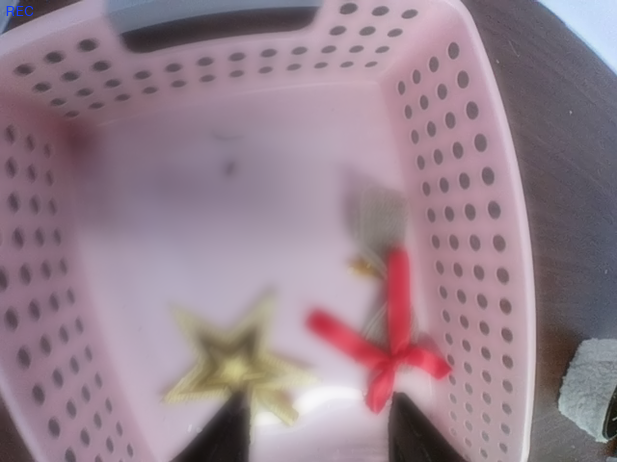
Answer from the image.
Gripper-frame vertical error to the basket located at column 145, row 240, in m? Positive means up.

+0.024

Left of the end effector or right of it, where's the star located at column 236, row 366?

left

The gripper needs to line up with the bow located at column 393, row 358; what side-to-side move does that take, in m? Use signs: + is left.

-0.044

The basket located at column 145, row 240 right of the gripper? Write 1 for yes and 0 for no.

0

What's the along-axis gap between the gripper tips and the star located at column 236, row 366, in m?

0.058

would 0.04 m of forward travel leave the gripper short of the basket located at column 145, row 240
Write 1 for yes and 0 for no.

1

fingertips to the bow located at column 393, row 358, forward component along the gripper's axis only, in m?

0.072

